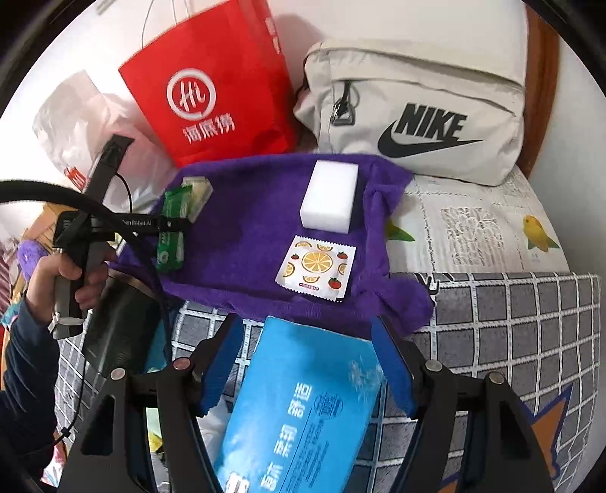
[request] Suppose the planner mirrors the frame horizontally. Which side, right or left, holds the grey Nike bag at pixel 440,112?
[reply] Left.
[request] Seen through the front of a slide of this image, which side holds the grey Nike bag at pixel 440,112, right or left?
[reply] Right.
